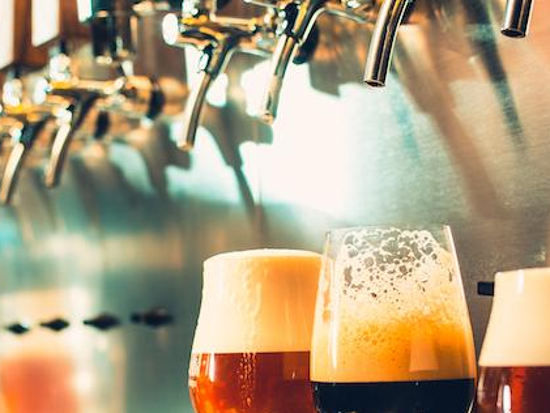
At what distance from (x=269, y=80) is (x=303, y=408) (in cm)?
35

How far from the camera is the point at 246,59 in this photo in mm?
1523

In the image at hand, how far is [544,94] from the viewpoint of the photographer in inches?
43.0

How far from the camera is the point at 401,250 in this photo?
34.4 inches

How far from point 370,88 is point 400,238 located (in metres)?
0.46

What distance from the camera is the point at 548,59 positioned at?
3.58 feet

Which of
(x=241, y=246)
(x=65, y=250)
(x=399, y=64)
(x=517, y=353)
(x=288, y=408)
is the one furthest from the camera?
(x=65, y=250)

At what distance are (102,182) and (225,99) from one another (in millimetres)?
371

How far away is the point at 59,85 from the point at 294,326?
729 millimetres

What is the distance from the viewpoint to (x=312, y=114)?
139 centimetres

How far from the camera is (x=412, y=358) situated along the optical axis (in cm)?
86

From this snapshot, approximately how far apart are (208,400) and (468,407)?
217 millimetres

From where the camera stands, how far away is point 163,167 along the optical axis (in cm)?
170

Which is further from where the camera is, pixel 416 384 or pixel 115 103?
pixel 115 103

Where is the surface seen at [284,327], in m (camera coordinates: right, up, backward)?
(0.01, -0.09, -0.99)

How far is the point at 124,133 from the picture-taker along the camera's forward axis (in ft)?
5.89

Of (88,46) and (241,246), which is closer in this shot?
(241,246)

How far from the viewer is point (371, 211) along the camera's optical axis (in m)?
1.29

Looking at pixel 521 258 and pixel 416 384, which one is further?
pixel 521 258

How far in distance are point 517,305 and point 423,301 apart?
0.38 ft

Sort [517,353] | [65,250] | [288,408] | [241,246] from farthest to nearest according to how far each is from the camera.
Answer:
1. [65,250]
2. [241,246]
3. [288,408]
4. [517,353]

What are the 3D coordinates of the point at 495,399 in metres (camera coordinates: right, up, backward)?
(0.13, -0.12, -0.77)

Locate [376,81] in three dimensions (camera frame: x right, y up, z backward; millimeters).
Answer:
(78, 96, -1000)
